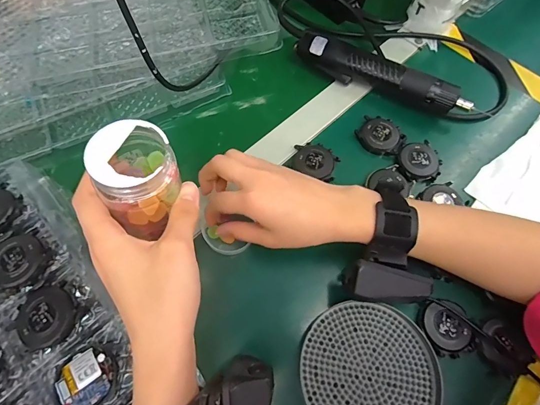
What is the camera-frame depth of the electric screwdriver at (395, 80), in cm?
43.1
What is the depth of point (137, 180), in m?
0.220
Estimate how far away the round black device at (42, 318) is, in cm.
28.0
